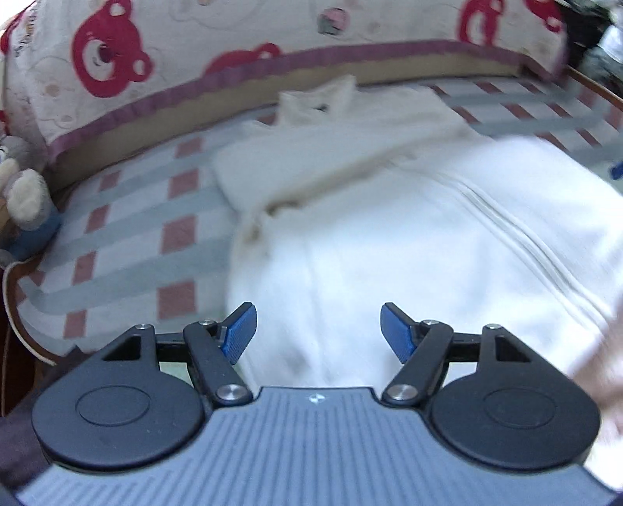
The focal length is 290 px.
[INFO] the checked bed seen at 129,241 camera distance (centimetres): 47.0
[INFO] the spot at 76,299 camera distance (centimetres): 41.2
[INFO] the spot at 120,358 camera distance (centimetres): 7.5
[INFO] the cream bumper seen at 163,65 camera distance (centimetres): 49.0
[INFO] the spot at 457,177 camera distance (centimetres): 25.3
